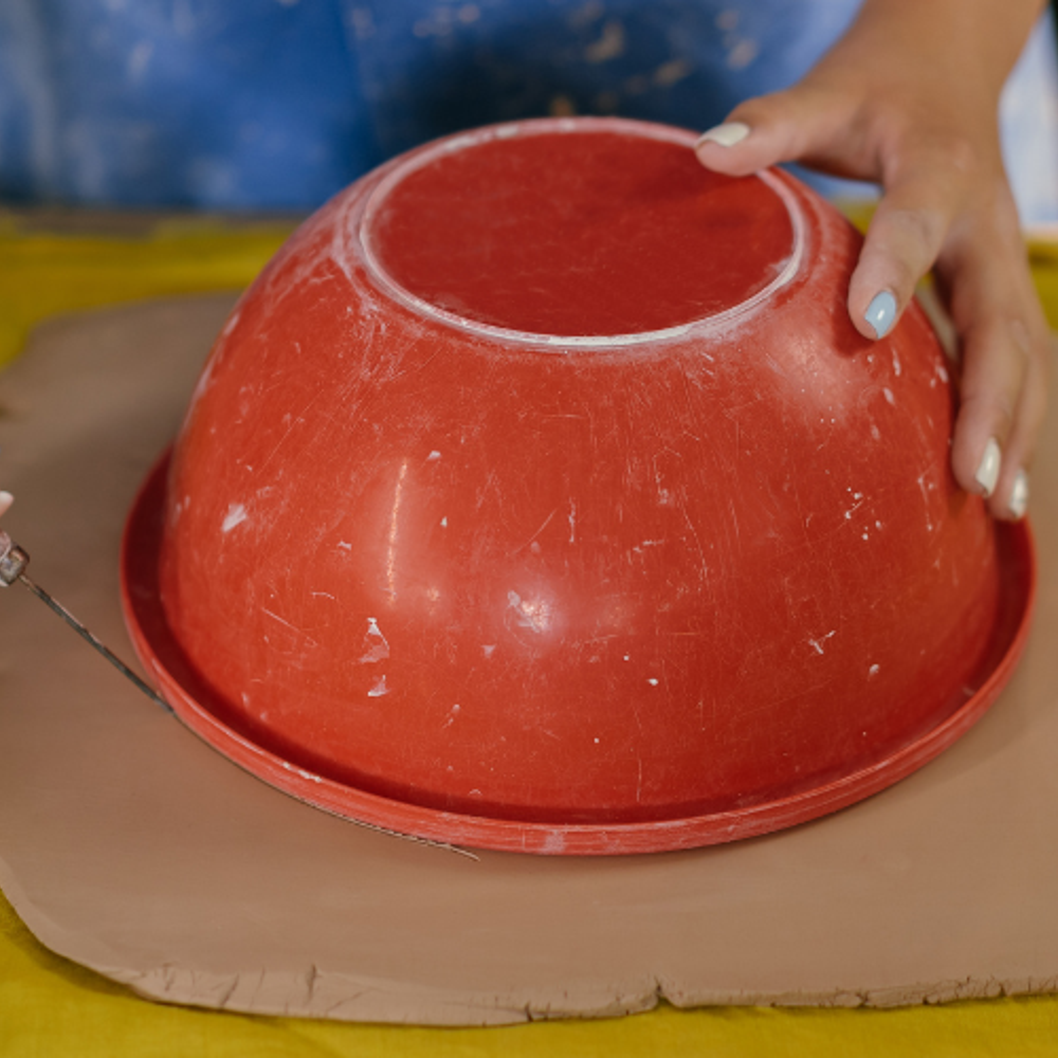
(1) If I'm looking through this camera, how far away is the spot at (324, 891)? [cm] Tell me briefly.
Solution: 64 centimeters or so.
(2) How far from the camera would you say the spot at (508, 208) is? [cm] Answer in a sentence.
Solution: It's about 68 centimeters away.
(3) What is the distance between the camera and the red plastic bowl seen at (574, 513)? [cm] Answer in a sentence.
Solution: Its depth is about 62 centimeters.
(4) What's the z-distance of the rolled clay sheet seen at (754, 921) from the camera? [cm] Answer in a sentence.
Solution: The depth is 63 centimeters.
(5) The spot at (337, 487) is how far from the camera? [cm] Tell me briefly.
Solution: 64 centimeters, roughly.
